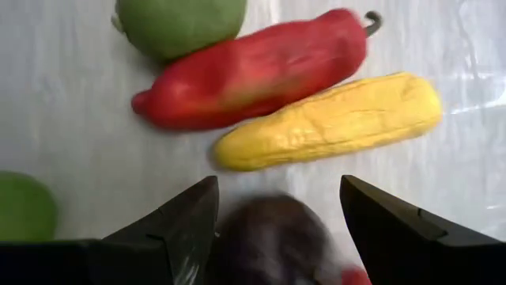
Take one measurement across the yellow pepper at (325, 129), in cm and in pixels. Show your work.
Physical span ≈ 3.7 cm
Edge pixels: (317, 94), (332, 156)
Span in the image = √((332 − 317)² + (156 − 94)²) = 64 px
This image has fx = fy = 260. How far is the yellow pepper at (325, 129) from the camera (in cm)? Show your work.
Distance from the camera = focal length × physical span ÷ span in the image = 260 × 3.7 ÷ 64 = 15.0 cm
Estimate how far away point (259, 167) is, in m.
0.15
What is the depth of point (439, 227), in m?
0.06
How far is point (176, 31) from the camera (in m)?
0.12
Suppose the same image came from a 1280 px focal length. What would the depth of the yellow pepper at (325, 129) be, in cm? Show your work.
Distance from the camera = focal length × physical span ÷ span in the image = 1280 × 3.7 ÷ 64 = 74.0 cm
